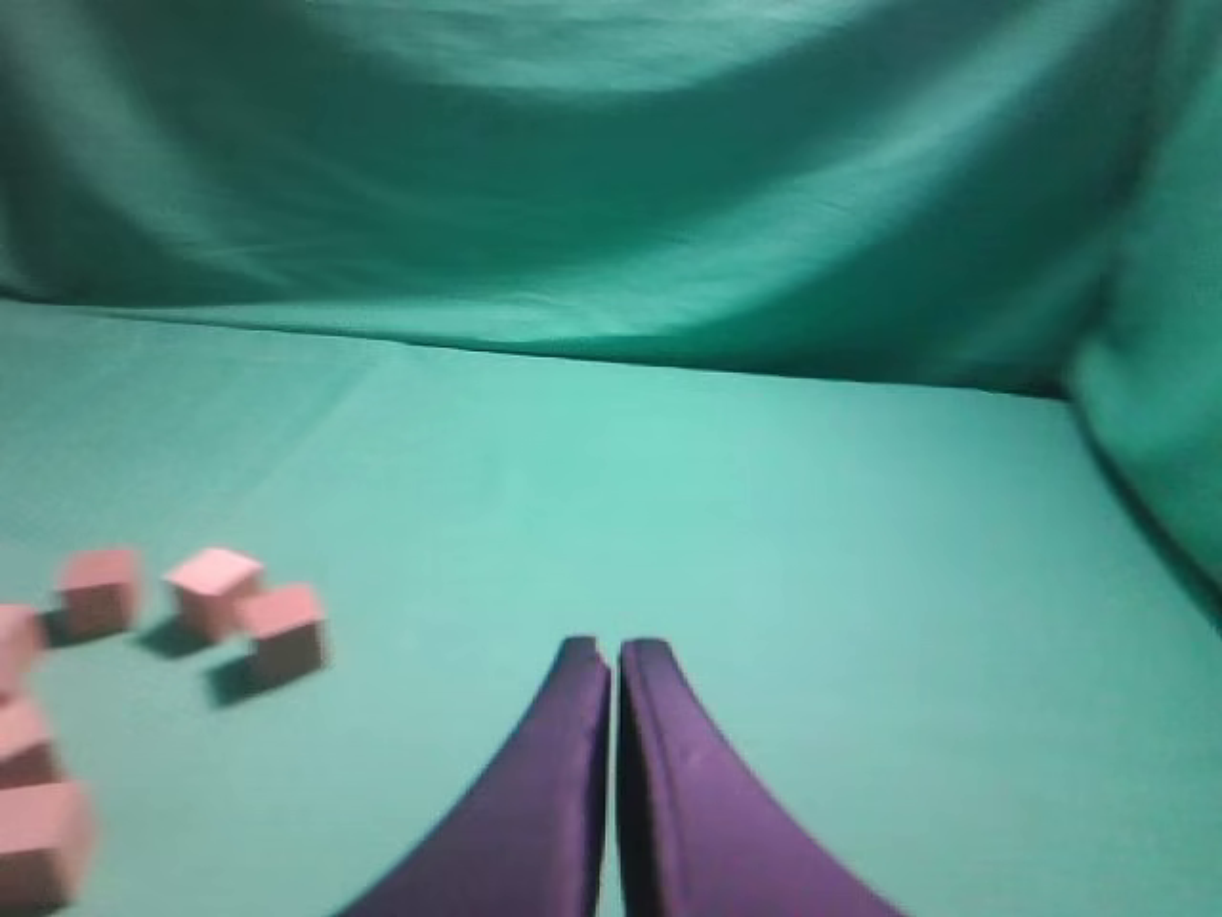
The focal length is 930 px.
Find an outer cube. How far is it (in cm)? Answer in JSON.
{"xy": [281, 619], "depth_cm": 41.6}
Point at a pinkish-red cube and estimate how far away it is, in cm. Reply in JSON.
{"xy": [27, 744], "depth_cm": 35.5}
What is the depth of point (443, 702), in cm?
39.5
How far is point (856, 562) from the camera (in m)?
0.481
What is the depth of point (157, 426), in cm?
62.5
